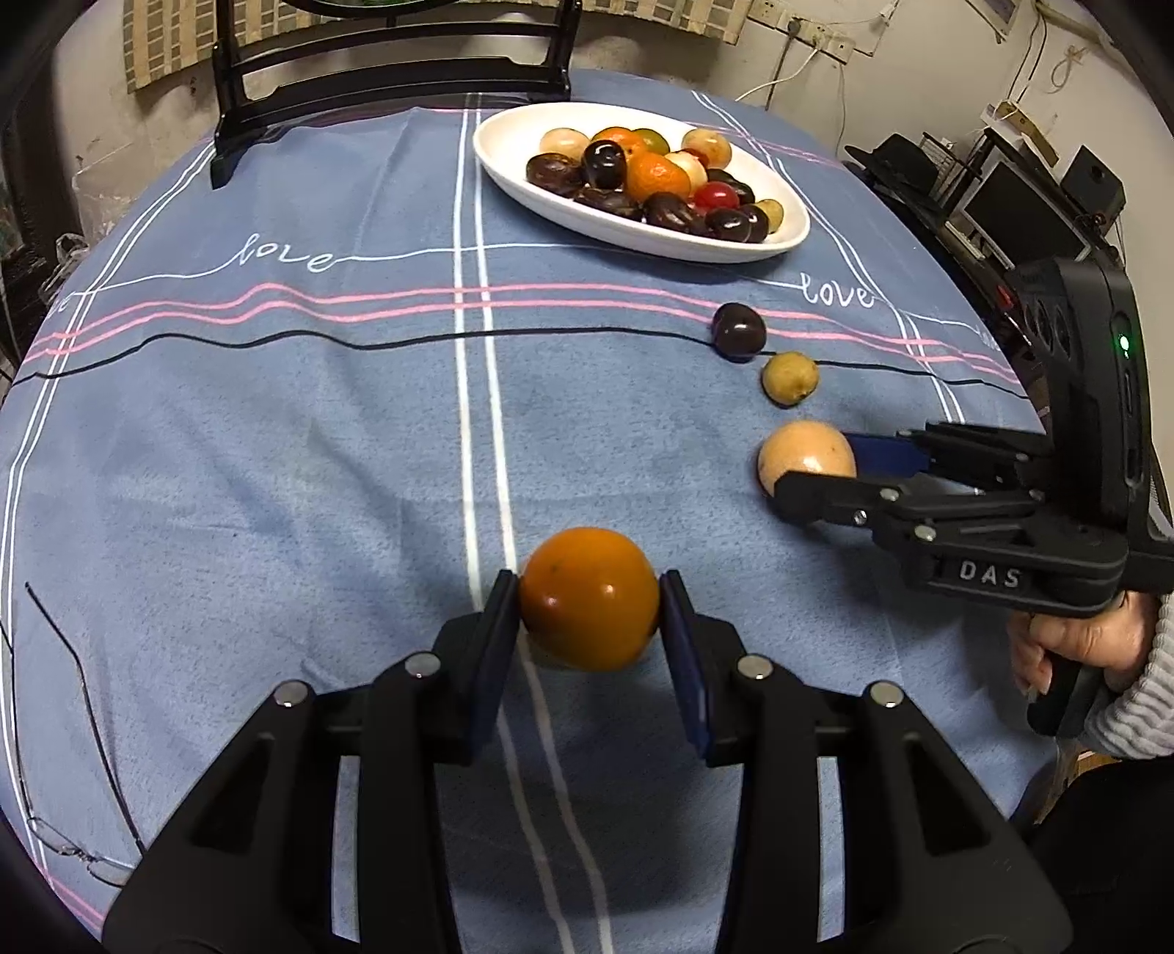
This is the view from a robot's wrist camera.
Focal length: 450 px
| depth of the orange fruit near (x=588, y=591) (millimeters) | 103 |
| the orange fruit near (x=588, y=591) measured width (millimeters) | 35 |
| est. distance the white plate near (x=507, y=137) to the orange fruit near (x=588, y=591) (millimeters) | 340 |
